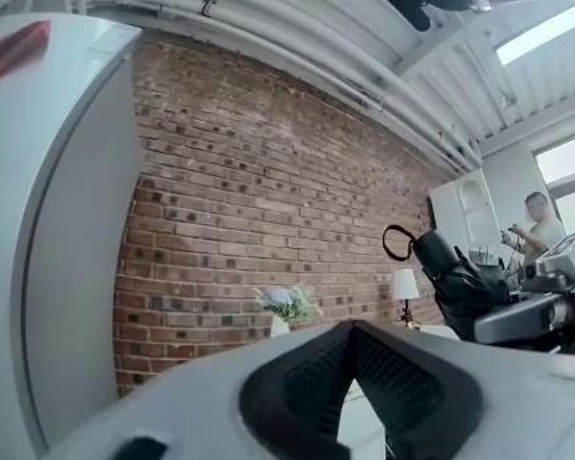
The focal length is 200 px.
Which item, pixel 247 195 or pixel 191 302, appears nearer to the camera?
pixel 191 302

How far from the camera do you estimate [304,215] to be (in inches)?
42.36

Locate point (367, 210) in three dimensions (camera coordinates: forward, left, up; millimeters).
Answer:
(1271, -530, 136)

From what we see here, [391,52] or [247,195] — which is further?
[391,52]

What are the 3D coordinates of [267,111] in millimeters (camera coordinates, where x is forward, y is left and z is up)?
(1152, 149, 716)

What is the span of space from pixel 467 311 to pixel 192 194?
0.986 meters

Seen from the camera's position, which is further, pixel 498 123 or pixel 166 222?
pixel 498 123

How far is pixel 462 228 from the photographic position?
126.8cm

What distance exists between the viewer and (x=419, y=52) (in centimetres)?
109.0

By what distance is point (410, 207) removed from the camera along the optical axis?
149.1cm

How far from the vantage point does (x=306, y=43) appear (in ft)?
3.467

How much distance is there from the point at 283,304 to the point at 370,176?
113.3 centimetres

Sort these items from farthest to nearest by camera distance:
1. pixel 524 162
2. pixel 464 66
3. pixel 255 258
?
1. pixel 524 162
2. pixel 464 66
3. pixel 255 258

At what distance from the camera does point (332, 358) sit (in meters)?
0.084

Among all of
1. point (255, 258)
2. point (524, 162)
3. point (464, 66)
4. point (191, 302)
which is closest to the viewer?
point (191, 302)

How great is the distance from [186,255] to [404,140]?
7.036ft

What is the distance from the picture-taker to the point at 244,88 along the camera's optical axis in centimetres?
112.9

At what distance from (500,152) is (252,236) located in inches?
127.85

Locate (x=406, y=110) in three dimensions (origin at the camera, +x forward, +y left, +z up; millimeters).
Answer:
(1389, -978, 1073)

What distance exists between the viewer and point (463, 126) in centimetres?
173.3

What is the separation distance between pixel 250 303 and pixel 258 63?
1.530m

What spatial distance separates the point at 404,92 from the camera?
48.84 inches

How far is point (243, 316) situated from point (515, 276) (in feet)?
7.009
